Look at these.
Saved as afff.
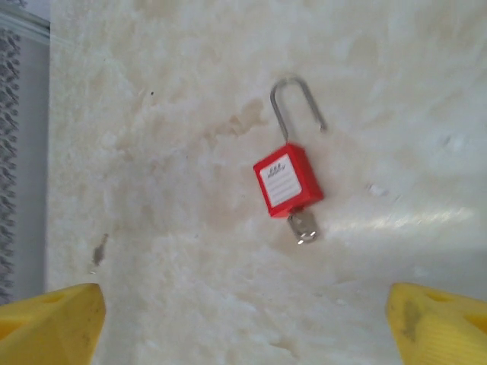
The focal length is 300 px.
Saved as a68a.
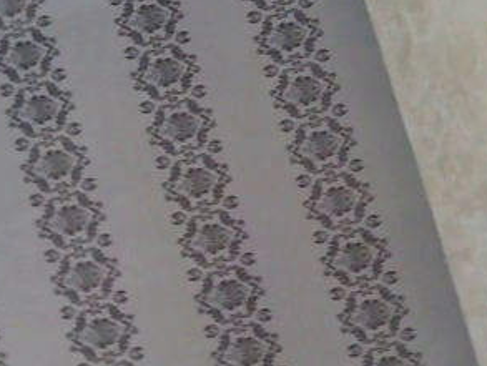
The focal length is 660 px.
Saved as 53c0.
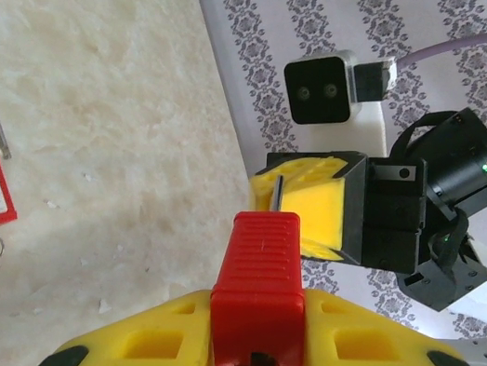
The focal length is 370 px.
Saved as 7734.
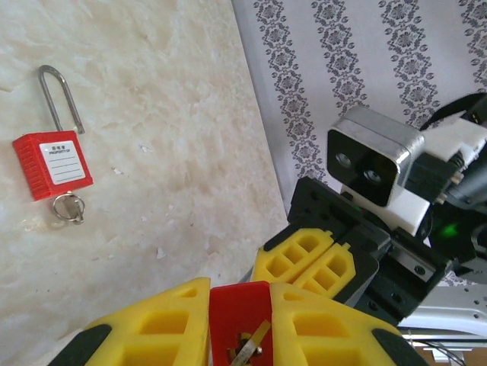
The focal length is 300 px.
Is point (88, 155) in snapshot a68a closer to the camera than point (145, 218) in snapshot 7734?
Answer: no
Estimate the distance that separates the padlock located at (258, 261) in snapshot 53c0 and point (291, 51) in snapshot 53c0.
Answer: approx. 29.4 inches
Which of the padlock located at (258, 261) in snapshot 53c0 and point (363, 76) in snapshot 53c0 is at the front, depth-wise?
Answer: the padlock located at (258, 261) in snapshot 53c0
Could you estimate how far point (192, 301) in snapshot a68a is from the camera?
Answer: approx. 26.0 inches
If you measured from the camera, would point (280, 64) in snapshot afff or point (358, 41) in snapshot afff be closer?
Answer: point (358, 41) in snapshot afff
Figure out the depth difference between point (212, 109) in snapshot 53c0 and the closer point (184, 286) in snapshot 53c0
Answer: approx. 9.1 inches
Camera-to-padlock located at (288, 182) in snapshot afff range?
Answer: approx. 8.5 inches
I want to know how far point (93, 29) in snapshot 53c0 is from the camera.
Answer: approx. 16.0 inches
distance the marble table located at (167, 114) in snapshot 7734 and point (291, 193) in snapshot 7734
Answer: approx. 18.9 inches
